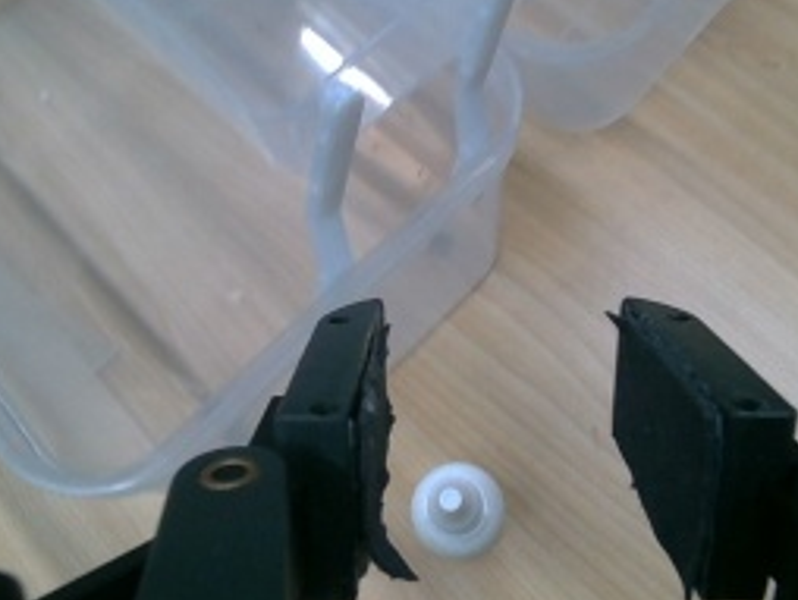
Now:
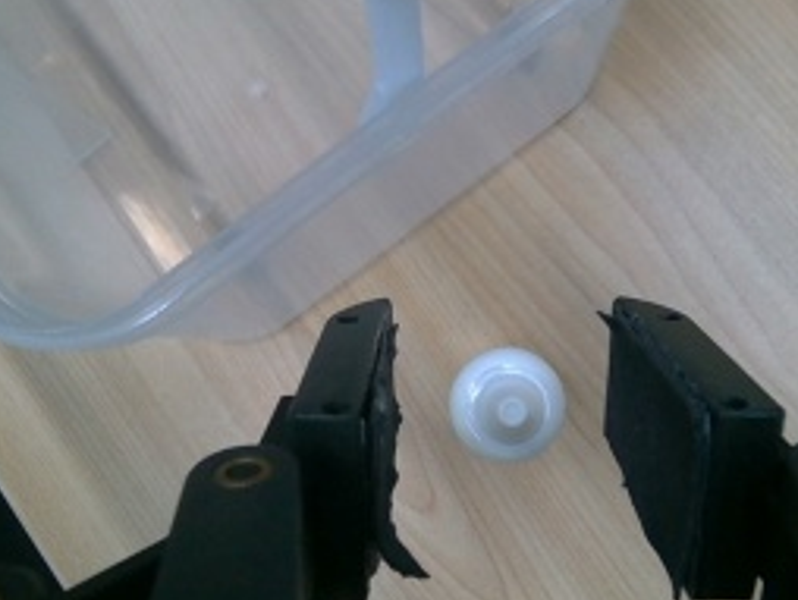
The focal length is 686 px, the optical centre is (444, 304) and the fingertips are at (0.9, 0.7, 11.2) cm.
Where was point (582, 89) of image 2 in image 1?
[489, 261]
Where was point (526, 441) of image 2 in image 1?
[474, 531]
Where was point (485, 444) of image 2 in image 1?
[444, 541]
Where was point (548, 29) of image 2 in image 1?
[446, 213]
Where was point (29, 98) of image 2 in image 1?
[52, 327]
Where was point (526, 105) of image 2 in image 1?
[446, 277]
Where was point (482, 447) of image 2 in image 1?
[440, 544]
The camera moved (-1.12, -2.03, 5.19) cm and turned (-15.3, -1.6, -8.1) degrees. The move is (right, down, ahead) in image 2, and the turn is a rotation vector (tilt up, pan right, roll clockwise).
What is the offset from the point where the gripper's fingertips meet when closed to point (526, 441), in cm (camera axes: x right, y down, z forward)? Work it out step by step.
Same point in image 1: (474, 531)
Lens distortion: small
With the camera's turn undone = (474, 531) rotated by (15.3, 1.6, 8.1) degrees = (473, 344)
Shift in y = 344 - 441 = -97 px
Pixels from centre = 344 - 304 = 40 px
Depth = (focal length · move down - pixels from centre · move ahead) / shift = (686 · (-2.03) - 40 · 5.19) / (-97) = (-1392.58 - 207.6) / (-97) = -1600.18 / (-97) = 16.5 cm
Right of the camera = (x - centre x) · depth / focal length = (526 - 444) · 16.5 / 686 = 2.0 cm
Down from the camera = (y - centre y) · depth / focal length = (441 - 304) · 16.5 / 686 = 3.3 cm
From the fingertips = (right, down, depth) - fingertips = (2.0, 3.3, 16.5) - (0.9, 0.7, 11.2) = (1.1, 2.6, 5.3) cm
If I closed now, would that point be between the fingertips? no
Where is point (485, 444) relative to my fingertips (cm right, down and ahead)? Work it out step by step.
Same point in image 1: (444, 541)
Lens distortion: small
With the camera's turn undone = (444, 541) rotated by (15.3, 1.6, 8.1) degrees = (444, 349)
Shift in y = 349 - 444 = -95 px
Pixels from centre = 349 - 304 = 45 px
Depth = (focal length · move down - pixels from centre · move ahead) / shift = (686 · (-2.03) - 45 · 5.19) / (-95) = (-1392.58 - 233.55) / (-95) = -1626.13 / (-95) = 17.1 cm
Right of the camera = (x - centre x) · depth / focal length = (485 - 444) · 17.1 / 686 = 1.0 cm
Down from the camera = (y - centre y) · depth / focal length = (444 - 304) · 17.1 / 686 = 3.5 cm
From the fingertips = (right, down, depth) - fingertips = (1.0, 3.5, 17.1) - (0.9, 0.7, 11.2) = (0.1, 2.8, 5.9) cm
If I closed now, would that point be between the fingertips? no
